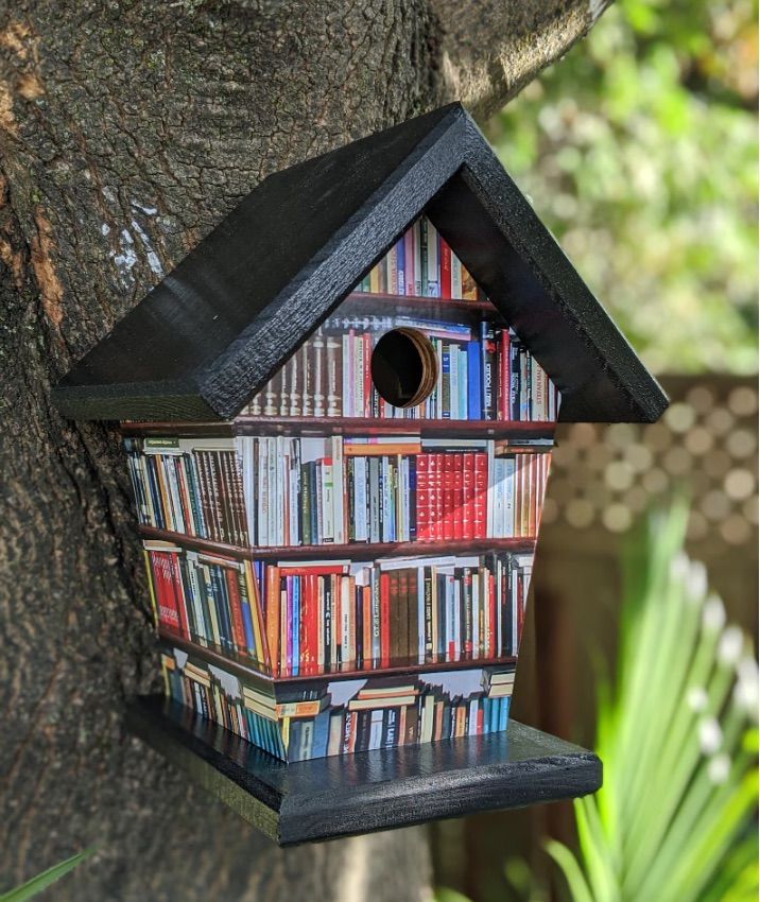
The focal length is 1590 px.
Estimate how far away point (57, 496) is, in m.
0.682
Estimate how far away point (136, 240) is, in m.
0.656
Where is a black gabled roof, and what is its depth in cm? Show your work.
Position in the image: (329, 257)
Opposite edges: (62, 380), (563, 257)
Size in pixels = √((563 − 62)² + (380 − 257)²) = 516 px
Real size ≈ 19.2 cm
Depth = focal length × real size ÷ size in pixels = 1590 × 19.2 ÷ 516 = 59.2 cm
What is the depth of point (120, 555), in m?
0.698
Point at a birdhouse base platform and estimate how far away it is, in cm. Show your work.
Position in the image: (366, 776)
Opposite edges: (127, 725), (599, 785)
Size in pixels = √((599 − 127)² + (785 − 725)²) = 476 px
Real size ≈ 17.9 cm
Depth = focal length × real size ÷ size in pixels = 1590 × 17.9 ÷ 476 = 59.8 cm
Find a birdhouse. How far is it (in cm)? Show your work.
Position in the image: (357, 465)
Opposite edges: (298, 836), (415, 120)
Size in pixels = √((415 − 298)² + (836 − 120)²) = 725 px
Real size ≈ 27.8 cm
Depth = focal length × real size ÷ size in pixels = 1590 × 27.8 ÷ 725 = 61.0 cm
